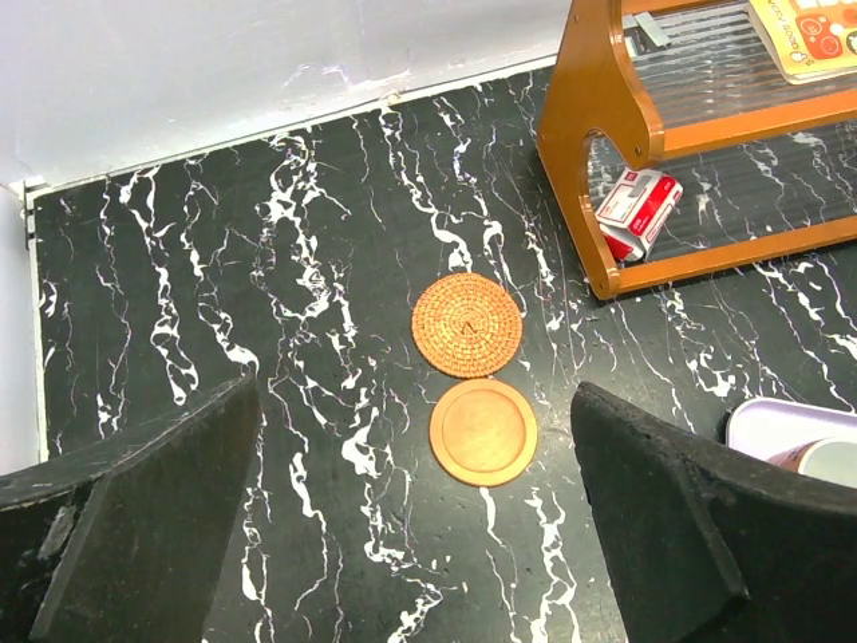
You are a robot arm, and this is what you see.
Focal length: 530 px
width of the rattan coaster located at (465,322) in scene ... 9.7cm
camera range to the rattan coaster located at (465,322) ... 47.2cm
